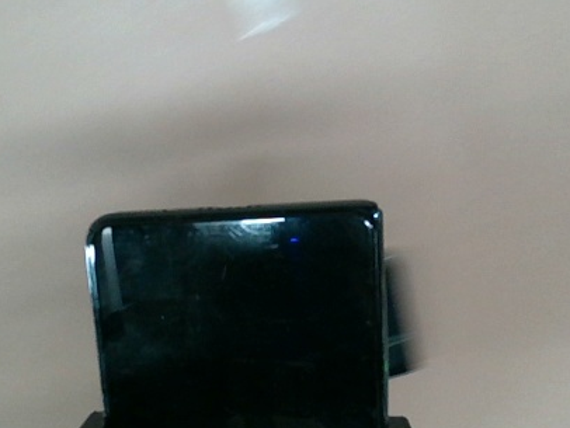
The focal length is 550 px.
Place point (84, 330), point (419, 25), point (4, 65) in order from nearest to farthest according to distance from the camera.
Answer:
1. point (4, 65)
2. point (419, 25)
3. point (84, 330)

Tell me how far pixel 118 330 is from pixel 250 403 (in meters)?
0.036

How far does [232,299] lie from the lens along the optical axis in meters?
0.128

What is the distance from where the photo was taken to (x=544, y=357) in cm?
37.7

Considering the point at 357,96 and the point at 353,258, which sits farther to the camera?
the point at 357,96

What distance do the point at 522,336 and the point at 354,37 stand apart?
0.756 ft

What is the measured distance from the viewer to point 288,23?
0.959 feet

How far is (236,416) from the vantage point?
0.131m

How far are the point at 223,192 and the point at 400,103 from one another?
0.114 meters

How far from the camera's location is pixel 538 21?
1.014 feet

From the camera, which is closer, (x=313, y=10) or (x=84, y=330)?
(x=313, y=10)

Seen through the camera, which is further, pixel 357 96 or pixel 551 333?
pixel 551 333

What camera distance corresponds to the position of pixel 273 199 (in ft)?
1.050

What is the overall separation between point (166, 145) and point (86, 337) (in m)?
0.129

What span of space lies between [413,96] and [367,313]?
21.4cm

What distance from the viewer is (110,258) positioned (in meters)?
0.128

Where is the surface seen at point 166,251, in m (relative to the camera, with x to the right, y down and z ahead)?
(-0.028, 0.009, 0.127)

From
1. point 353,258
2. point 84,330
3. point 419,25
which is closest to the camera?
point 353,258

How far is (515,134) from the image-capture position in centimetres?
32.7

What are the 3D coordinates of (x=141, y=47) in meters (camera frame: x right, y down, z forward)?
(-0.075, -0.087, 0.287)

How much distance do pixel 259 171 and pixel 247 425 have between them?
7.80 inches

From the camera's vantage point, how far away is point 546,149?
0.332 m

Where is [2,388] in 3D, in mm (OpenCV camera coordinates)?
(-176, 108, 332)
